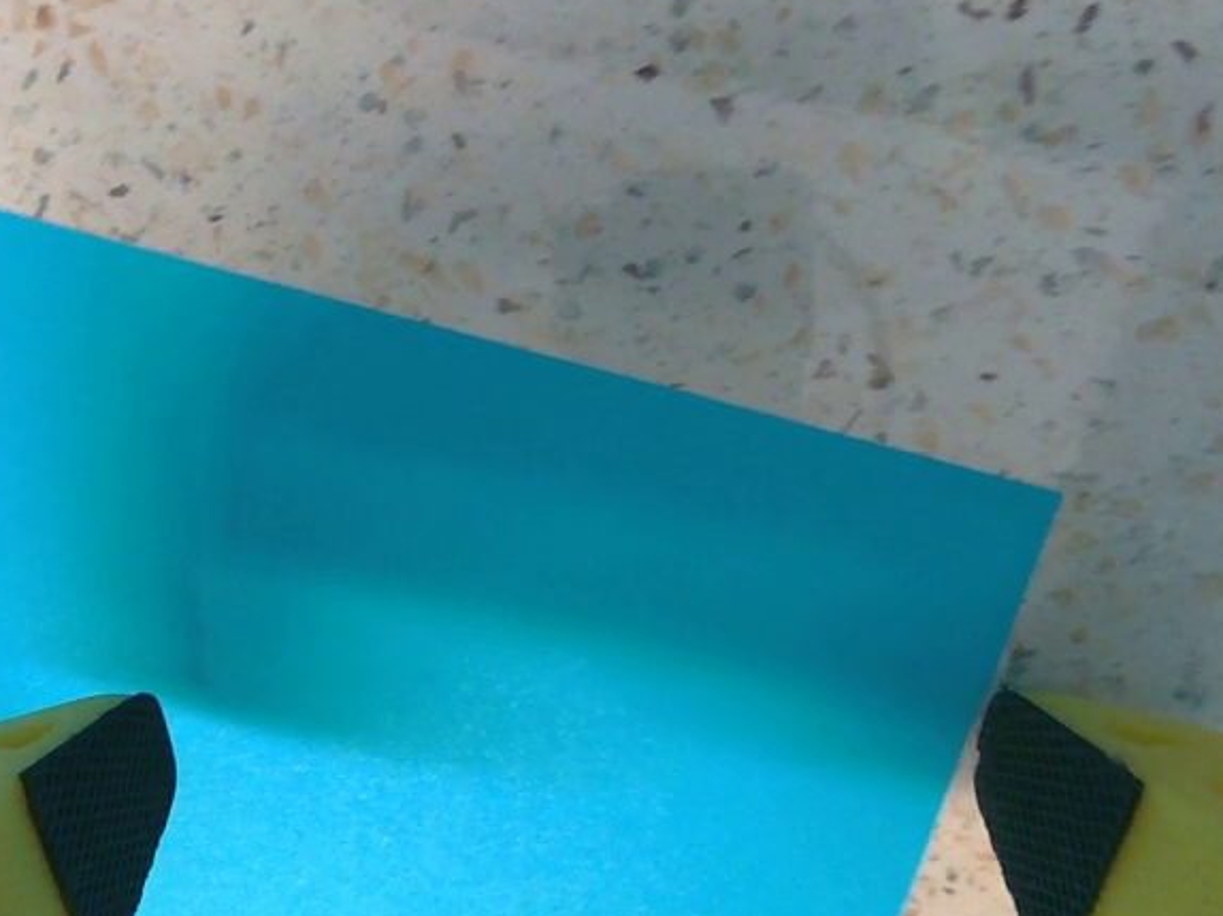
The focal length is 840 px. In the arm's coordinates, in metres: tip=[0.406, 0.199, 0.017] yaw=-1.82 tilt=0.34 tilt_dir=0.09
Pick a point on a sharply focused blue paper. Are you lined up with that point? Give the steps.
Sharply focused blue paper: at (508, 635)
Spot straight below the gripper: (575, 709)
Offset right in the image: about -0.008 m
Offset up in the image: about 0.009 m
Image right, in the arm's axes = (cos(yaw), sin(yaw)) = (cos(-1.82), sin(-1.82)) = (-0.247, -0.969)
Image up, in the arm's axes = (-sin(yaw), cos(yaw)) = (0.969, -0.247)
Move = offset right * image right + offset up * image up = -0.008 * (-0.247, -0.969) + 0.009 * (0.969, -0.247) = (0.011, 0.006) m
Goal = tip + move = (0.406, 0.199) + (0.011, 0.006) = (0.417, 0.205) m
Distance to move = sqrt(0.011^2 + 0.006^2) = 0.013 m
Lined up (within 0.02 m)? 0.013 < 0.02, so yes
